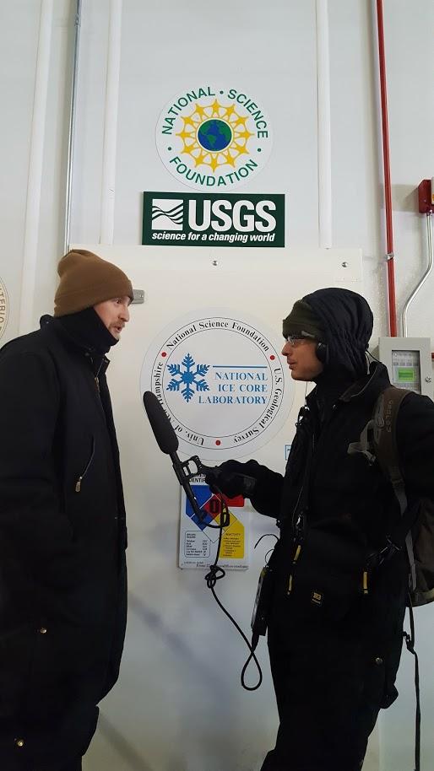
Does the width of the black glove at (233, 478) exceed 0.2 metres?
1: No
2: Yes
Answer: 1
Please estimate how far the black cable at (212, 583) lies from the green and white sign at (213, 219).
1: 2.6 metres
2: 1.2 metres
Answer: 2
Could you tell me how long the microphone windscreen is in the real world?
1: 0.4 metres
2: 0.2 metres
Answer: 2
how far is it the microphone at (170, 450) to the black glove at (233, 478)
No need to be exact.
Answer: 0.2 metres
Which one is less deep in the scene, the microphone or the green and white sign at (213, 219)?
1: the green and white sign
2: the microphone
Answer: 2
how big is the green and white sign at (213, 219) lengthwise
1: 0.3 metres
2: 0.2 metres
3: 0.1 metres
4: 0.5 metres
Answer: 4
